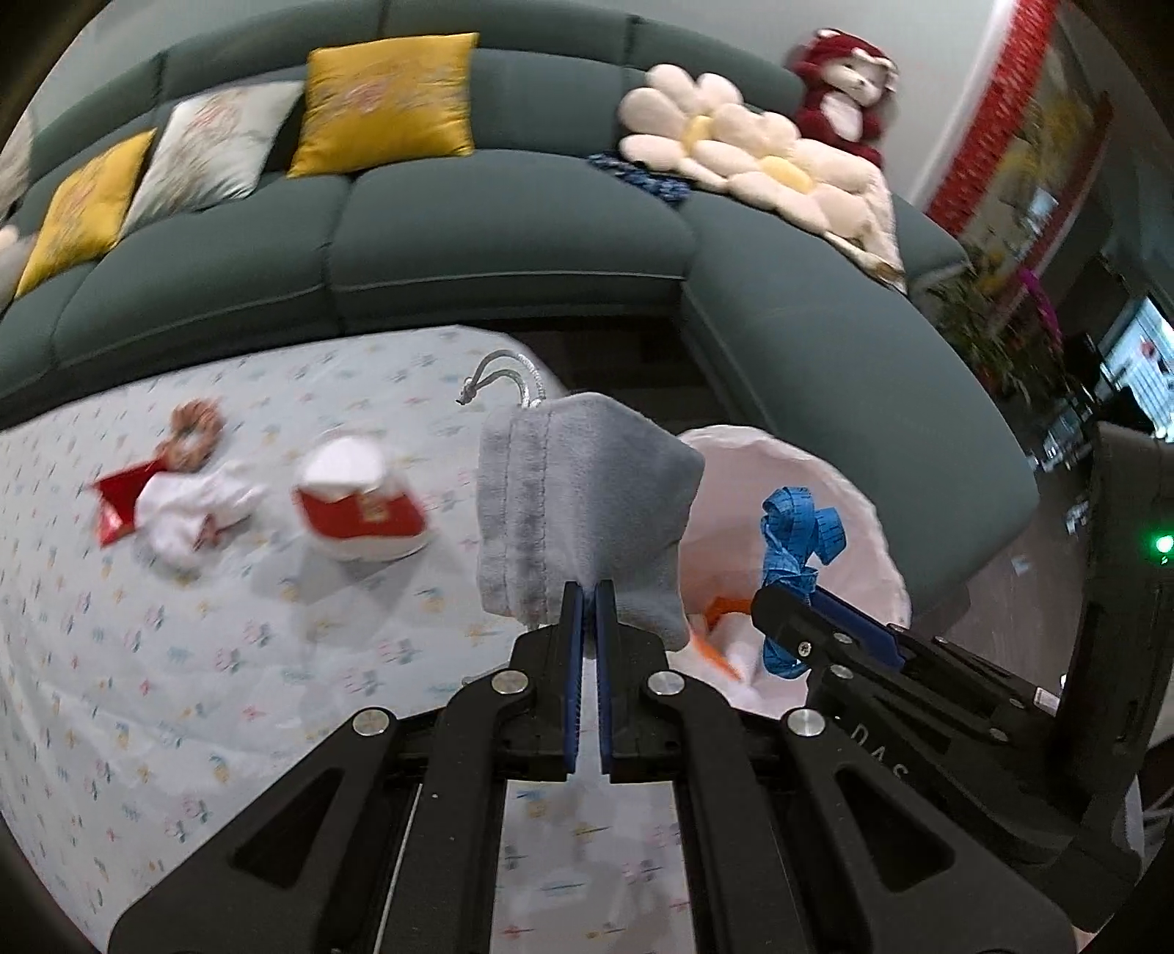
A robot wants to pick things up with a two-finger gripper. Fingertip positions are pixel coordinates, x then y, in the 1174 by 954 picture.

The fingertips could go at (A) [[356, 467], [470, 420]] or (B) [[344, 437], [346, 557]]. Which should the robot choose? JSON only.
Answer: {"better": "B", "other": "finger_hits_object"}

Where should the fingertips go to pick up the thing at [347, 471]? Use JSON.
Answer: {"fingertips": [[288, 492], [427, 503]]}

